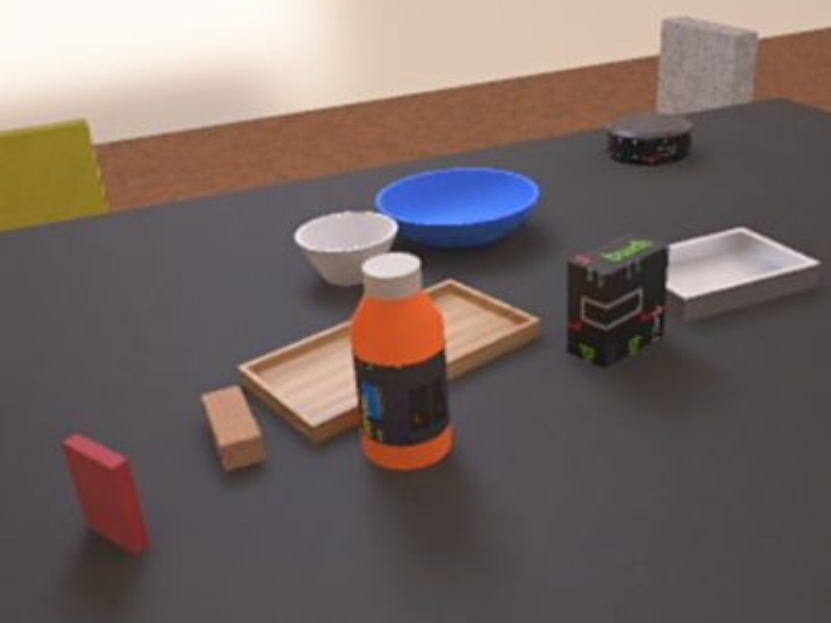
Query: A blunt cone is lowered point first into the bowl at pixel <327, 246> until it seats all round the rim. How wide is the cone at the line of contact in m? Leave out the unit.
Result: 0.080
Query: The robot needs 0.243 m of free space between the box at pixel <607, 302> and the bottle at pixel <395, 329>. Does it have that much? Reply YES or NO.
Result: NO.
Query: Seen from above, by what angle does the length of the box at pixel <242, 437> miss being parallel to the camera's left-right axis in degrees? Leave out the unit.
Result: 67
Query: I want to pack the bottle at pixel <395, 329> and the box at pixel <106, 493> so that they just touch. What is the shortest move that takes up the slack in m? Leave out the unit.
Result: 0.128
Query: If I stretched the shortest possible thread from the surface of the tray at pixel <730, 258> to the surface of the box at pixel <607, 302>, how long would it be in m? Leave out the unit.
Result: 0.024
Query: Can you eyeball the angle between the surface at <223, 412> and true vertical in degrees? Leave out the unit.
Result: 89
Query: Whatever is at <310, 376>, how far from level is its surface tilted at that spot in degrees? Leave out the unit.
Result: 0
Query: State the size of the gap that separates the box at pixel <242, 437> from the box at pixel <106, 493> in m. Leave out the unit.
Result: 0.063
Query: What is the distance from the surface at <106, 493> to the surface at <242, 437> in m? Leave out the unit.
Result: 0.088
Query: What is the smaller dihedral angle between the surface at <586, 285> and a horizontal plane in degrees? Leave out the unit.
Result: 90
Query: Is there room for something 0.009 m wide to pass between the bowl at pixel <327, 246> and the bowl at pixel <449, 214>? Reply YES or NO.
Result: NO.
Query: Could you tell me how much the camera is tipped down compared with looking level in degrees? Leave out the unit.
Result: 27
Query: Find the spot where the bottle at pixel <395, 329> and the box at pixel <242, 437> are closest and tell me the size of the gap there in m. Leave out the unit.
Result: 0.056
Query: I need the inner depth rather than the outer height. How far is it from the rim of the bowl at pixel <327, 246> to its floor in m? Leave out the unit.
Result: 0.036
